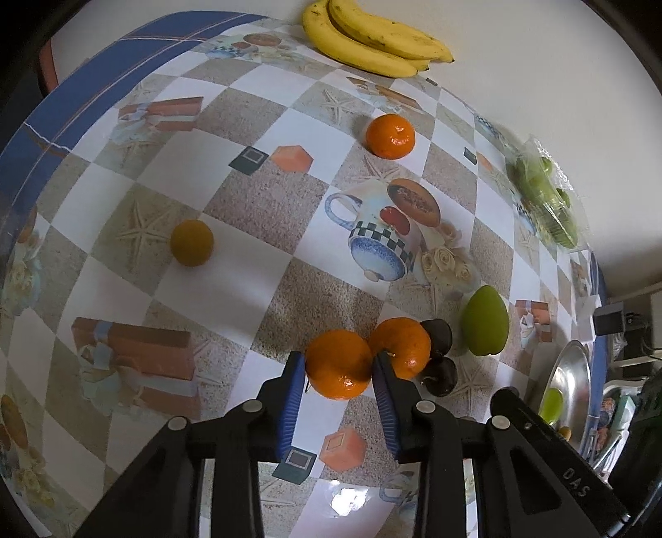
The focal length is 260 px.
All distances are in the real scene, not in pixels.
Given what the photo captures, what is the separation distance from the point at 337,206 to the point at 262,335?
0.325 feet

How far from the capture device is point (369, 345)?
0.141 m

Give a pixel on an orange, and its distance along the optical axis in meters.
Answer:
[338, 363], 0.115 meters

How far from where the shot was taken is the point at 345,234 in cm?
16.8

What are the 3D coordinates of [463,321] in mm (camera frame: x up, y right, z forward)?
(-23, 96, 174)

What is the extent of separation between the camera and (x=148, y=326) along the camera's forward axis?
0.117 m

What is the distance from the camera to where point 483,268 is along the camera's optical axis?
0.676 feet

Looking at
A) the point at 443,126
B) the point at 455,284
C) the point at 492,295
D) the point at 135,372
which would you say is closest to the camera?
the point at 135,372

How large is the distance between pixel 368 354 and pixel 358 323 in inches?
1.39

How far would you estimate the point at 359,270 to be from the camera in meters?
0.166

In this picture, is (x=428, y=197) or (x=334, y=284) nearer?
(x=334, y=284)

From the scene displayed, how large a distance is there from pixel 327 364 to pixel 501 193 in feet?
0.953

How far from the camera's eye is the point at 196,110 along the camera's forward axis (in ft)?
0.494

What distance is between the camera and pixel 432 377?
5.91 inches

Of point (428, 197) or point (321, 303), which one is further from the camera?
point (428, 197)

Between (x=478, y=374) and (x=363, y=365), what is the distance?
0.423ft

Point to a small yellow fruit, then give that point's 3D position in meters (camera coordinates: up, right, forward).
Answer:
(192,242), at (0.026, -0.075, 0.117)

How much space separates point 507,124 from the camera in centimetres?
29.0

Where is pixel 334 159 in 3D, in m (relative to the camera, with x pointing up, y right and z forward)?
(0.102, -0.001, 0.178)
